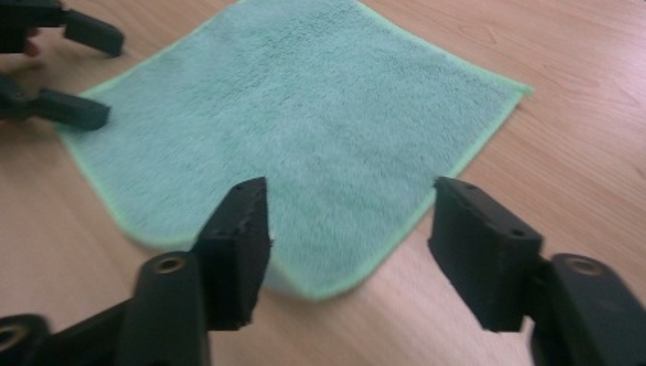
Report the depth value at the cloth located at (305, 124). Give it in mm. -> 229mm
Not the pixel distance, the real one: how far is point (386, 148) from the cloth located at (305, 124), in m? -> 0.058m
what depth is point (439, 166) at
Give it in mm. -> 205mm
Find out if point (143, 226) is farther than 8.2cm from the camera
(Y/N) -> Y
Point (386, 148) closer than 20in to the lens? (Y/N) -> Y
